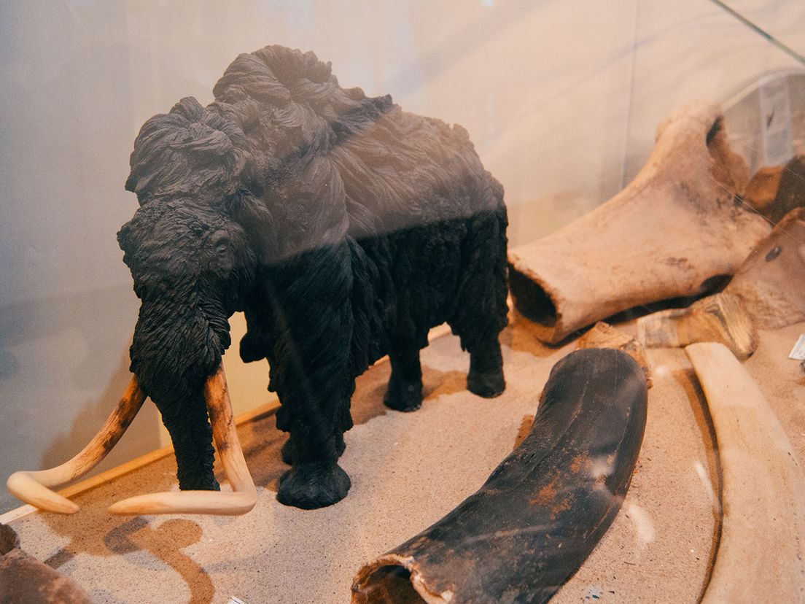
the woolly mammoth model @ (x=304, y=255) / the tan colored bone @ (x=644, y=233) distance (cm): 62
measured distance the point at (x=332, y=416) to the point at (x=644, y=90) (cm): 75
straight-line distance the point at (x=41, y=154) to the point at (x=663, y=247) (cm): 79
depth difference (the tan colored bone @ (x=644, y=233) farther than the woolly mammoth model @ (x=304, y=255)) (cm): 45
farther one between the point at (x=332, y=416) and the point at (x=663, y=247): point at (x=663, y=247)
